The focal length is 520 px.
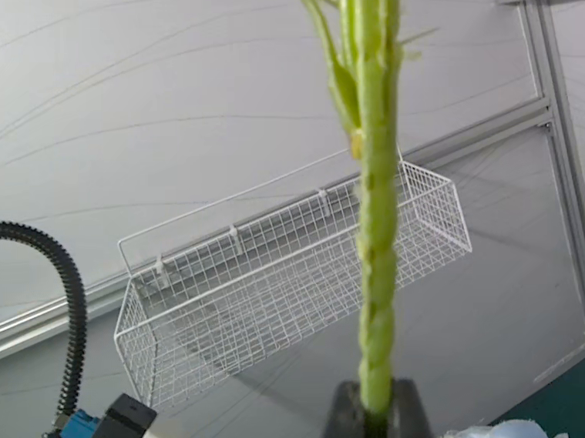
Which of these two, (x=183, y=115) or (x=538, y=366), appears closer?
(x=183, y=115)

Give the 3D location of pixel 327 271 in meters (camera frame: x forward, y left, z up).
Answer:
(0.735, -0.053, -0.063)

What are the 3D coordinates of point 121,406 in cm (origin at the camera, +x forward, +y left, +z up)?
(32.3, 9.1, -9.3)

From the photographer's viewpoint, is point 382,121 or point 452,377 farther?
point 452,377

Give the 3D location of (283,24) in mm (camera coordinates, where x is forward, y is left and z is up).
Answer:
(641, 10, 233)

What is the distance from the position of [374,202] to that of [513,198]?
0.774 m

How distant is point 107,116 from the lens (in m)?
0.619

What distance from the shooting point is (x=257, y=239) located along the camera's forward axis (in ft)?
2.293

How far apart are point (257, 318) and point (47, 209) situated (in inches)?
11.09

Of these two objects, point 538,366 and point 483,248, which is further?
point 538,366

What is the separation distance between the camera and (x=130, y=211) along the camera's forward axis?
65.5 cm

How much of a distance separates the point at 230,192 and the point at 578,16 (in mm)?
520

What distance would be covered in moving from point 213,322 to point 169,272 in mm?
85

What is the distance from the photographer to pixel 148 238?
66.6 centimetres

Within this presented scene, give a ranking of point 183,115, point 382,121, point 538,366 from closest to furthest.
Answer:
point 382,121, point 183,115, point 538,366

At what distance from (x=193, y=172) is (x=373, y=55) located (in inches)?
23.62

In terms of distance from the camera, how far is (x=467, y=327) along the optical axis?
80.9 cm

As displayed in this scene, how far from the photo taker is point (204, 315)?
27.71 inches

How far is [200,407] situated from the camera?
73.1 cm

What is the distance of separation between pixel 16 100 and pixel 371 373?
611 millimetres

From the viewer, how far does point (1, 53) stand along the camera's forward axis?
0.578 meters

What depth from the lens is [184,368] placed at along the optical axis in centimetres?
71.3

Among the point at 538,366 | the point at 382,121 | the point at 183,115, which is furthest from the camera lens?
the point at 538,366
